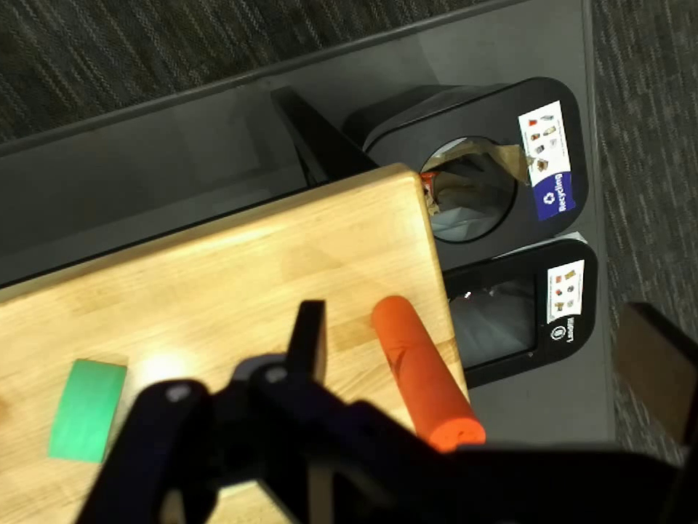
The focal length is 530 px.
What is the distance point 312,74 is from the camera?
1.291 meters

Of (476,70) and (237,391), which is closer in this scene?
(237,391)

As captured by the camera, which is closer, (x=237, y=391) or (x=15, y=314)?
(x=237, y=391)

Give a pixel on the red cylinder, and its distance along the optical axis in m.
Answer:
[425, 371], 0.345 m

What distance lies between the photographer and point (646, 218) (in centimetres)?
167.3

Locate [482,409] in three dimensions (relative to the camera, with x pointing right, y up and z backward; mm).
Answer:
(469, -517, -1849)

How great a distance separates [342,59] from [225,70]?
0.909ft

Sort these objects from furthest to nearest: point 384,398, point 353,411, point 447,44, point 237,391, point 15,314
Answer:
point 447,44 > point 384,398 > point 15,314 > point 237,391 > point 353,411

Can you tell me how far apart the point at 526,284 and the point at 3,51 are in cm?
120.5

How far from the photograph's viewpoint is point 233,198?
53.36 inches

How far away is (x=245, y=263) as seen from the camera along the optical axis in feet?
1.341

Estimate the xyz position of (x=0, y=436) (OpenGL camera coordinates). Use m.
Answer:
(-0.265, -0.133, -0.421)

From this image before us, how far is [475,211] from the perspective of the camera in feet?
3.739

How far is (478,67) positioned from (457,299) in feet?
2.106

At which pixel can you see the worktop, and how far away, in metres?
(236, 290), 0.416 metres

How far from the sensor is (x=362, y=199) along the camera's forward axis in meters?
0.408

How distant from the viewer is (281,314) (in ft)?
1.414

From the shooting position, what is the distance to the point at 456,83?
1.380 meters

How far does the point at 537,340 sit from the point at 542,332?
2.2 centimetres
